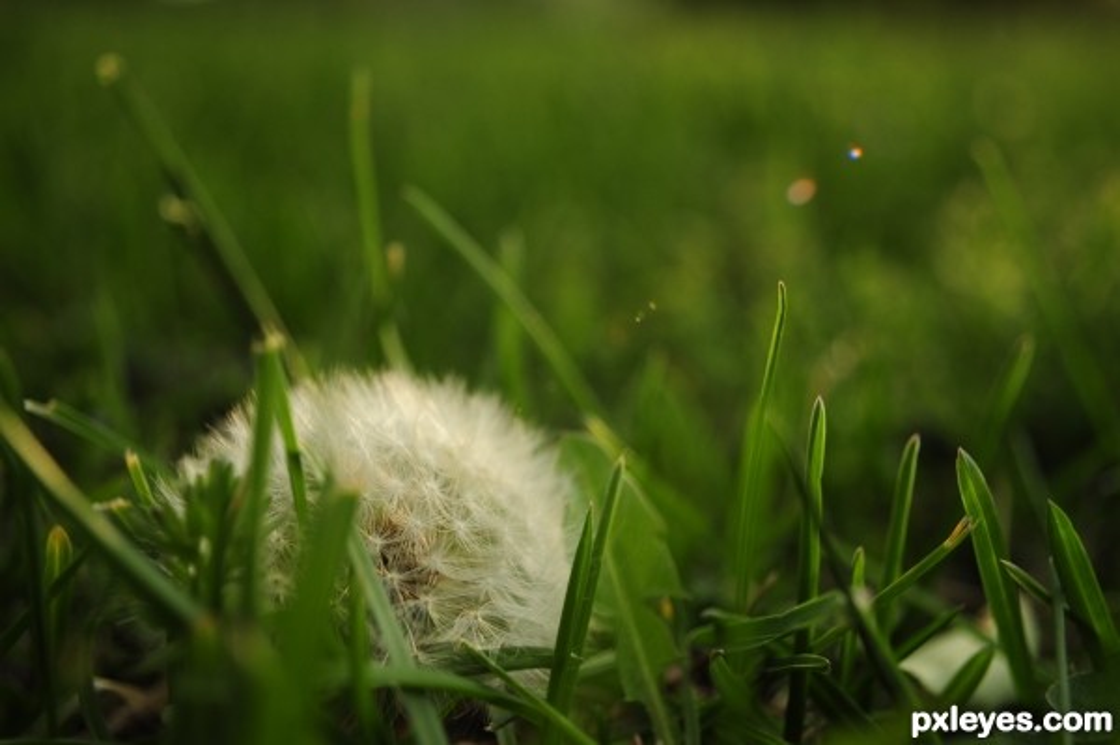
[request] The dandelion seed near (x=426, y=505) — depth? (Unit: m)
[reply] 0.187
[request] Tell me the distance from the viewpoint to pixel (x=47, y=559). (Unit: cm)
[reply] 19.4
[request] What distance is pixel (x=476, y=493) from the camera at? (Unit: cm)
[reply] 19.2
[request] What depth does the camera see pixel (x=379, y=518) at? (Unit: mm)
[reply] 184
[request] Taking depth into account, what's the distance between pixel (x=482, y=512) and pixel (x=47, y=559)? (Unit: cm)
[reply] 4.9
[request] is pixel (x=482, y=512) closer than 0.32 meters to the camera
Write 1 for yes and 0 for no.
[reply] 1
